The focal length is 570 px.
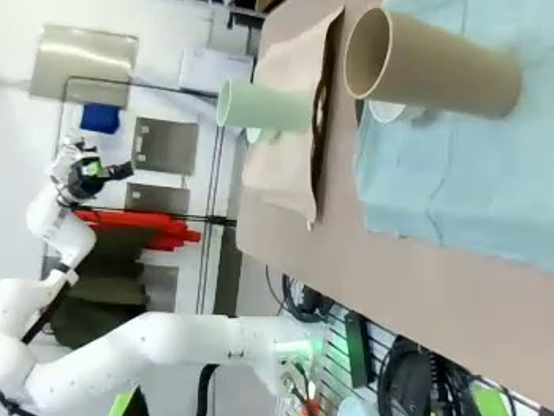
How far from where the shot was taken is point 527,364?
48.2 centimetres

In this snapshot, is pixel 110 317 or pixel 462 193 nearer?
pixel 462 193

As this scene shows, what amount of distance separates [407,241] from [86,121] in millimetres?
4183

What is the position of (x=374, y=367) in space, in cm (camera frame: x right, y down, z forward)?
(17.9, 29.4, 101.8)

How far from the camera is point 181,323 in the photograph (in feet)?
3.758

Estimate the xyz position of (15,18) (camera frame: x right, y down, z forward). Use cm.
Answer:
(-214.7, -158.1, 421.1)

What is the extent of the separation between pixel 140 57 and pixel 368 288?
165.45 inches

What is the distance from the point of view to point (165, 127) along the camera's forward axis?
4.685 m

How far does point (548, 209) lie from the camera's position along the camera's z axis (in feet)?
1.477

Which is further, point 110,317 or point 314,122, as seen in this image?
point 110,317

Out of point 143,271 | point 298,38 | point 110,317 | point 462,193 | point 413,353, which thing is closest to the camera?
point 462,193

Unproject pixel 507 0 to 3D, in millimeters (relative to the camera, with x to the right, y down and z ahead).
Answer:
(240, -221, 544)

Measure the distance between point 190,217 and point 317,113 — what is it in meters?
3.899

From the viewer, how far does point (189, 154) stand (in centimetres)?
476.0

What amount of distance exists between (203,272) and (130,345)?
147.66 inches

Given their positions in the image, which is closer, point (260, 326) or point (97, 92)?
point (260, 326)

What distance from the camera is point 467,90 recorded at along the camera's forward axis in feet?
1.628

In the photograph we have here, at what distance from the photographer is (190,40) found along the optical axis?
467.5 cm

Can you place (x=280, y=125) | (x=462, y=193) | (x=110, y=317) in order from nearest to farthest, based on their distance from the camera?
1. (x=462, y=193)
2. (x=280, y=125)
3. (x=110, y=317)

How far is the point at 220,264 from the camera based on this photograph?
476.9 cm

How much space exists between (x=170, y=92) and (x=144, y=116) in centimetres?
29.0

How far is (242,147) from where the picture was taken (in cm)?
485.5

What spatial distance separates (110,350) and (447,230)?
755mm
